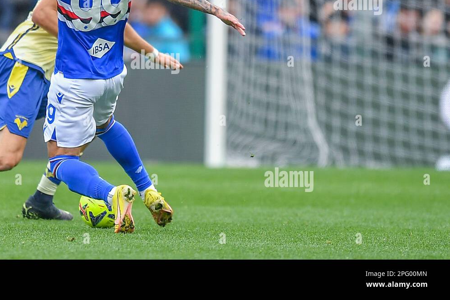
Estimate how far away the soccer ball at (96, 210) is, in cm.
562.9
